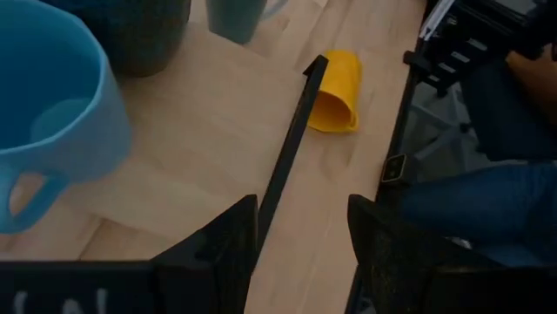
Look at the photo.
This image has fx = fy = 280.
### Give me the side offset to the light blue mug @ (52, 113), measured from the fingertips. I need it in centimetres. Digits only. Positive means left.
17.9

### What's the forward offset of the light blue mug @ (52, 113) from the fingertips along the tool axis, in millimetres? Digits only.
107

